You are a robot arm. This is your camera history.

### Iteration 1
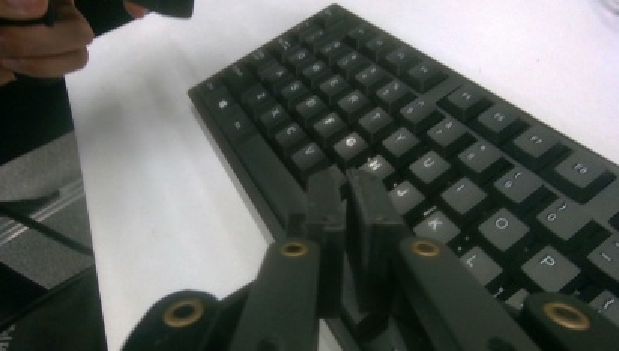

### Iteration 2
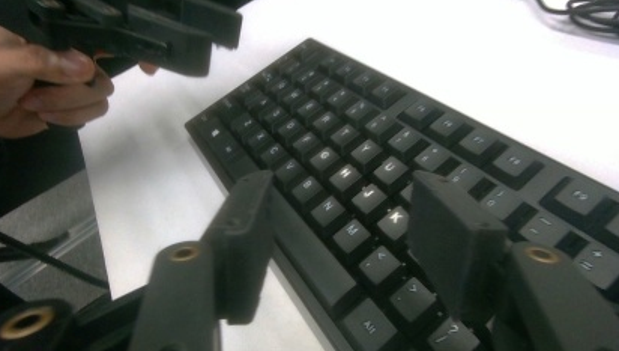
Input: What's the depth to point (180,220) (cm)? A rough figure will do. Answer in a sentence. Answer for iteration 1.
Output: Point (180,220) sits 18 centimeters from the camera.

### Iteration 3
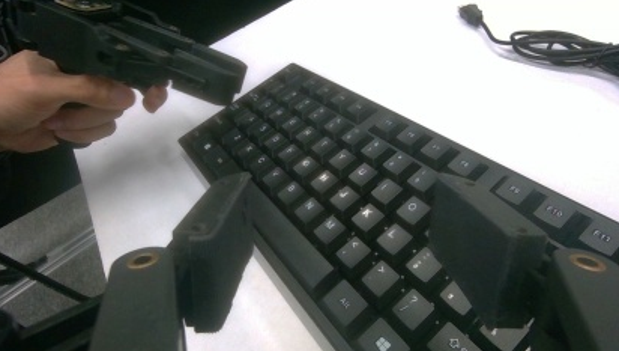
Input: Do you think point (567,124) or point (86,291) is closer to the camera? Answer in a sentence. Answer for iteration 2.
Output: Of point (86,291) and point (567,124), the one nearer the lens is point (567,124).

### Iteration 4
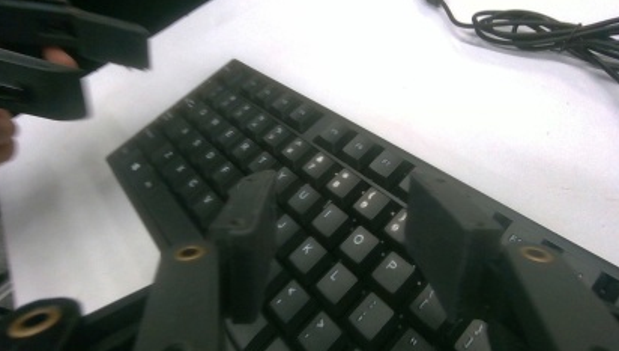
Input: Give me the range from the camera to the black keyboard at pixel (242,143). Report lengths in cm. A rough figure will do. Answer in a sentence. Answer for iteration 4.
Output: The photo places the black keyboard at pixel (242,143) at a depth of 20 centimeters.
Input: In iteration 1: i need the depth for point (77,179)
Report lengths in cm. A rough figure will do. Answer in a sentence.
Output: The depth at point (77,179) is 116 centimeters.
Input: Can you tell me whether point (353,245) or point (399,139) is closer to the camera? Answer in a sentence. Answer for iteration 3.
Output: When point (353,245) and point (399,139) are compared by distance to the camera, the closer is point (353,245).
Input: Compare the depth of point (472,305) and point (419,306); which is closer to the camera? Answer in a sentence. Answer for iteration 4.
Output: Between point (419,306) and point (472,305), the nearer to the camera turns out to be point (472,305).
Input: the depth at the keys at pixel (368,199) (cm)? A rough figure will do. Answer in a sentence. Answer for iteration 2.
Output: The keys at pixel (368,199) are at a depth of 16 centimeters.
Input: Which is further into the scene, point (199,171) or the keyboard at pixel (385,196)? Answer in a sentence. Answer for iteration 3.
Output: Of point (199,171) and the keyboard at pixel (385,196), the camera is farther from point (199,171).
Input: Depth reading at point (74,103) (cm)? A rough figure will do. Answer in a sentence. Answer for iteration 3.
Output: The distance from the camera to point (74,103) comes out to 23 centimeters.
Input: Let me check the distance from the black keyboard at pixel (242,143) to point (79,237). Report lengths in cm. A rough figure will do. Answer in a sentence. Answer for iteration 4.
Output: The real-world distance between the black keyboard at pixel (242,143) and point (79,237) is approximately 13 centimeters.
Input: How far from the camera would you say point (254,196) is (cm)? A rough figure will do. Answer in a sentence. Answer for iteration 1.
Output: The photo places point (254,196) at a depth of 16 centimeters.
